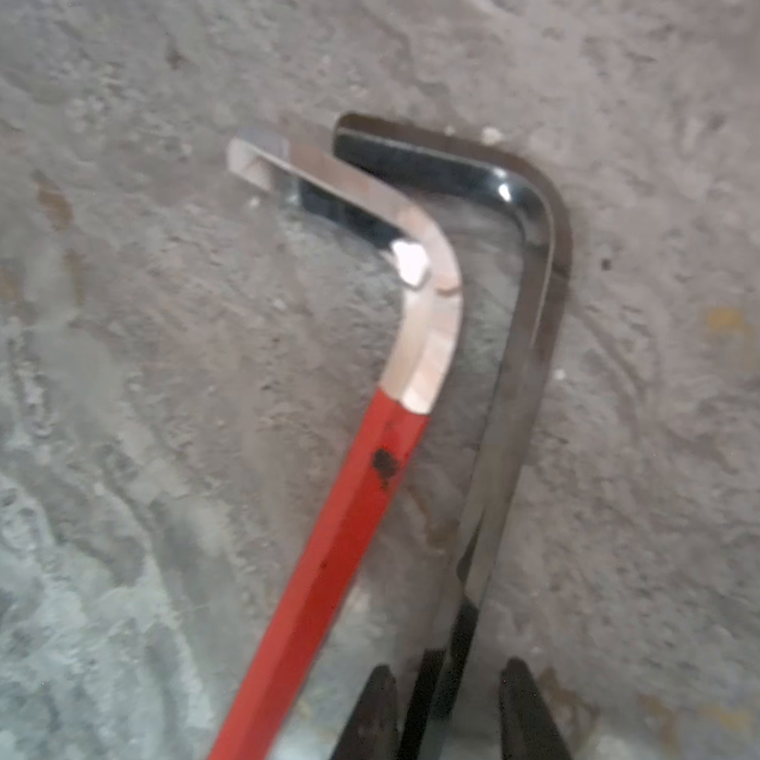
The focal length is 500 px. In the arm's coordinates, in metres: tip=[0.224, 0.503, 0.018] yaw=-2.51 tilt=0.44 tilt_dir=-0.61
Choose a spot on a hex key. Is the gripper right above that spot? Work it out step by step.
Hex key: pixel (423, 160)
Where the gripper would land: (440, 692)
Offset right in the image: about -0.003 m
Offset up in the image: about 0.092 m
Image right, in the arm's axes = (cos(yaw), sin(yaw)) = (cos(-2.51), sin(-2.51)) = (-0.807, -0.590)
Image up, in the arm's axes = (-sin(yaw), cos(yaw)) = (0.590, -0.807)
Move = offset right * image right + offset up * image up = -0.003 * (-0.807, -0.590) + 0.092 * (0.590, -0.807) = (0.057, -0.072) m
Target = tip + move = (0.224, 0.503) + (0.057, -0.072) = (0.281, 0.431) m
Distance to move = sqrt(0.057^2 + (-0.072)^2) = 0.092 m
Lined up (within 0.02 m)? 0.092 >= 0.02, so no
